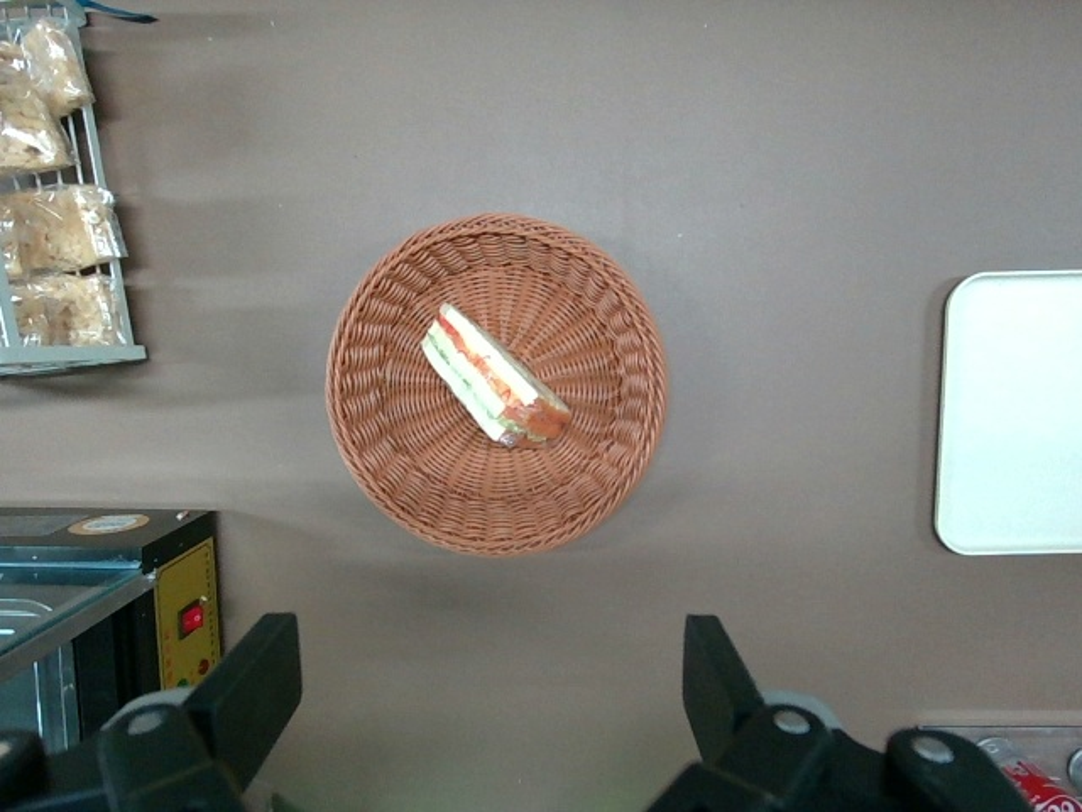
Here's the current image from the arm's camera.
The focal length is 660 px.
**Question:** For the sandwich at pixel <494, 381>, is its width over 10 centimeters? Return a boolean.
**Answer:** False

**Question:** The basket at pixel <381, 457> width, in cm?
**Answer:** About 28.8 centimeters

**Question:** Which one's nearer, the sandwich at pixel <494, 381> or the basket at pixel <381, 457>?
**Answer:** The sandwich

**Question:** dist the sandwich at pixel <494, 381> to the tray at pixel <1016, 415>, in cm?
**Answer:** About 49.3 centimeters

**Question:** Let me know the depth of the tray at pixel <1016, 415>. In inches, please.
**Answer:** About 24.0 inches

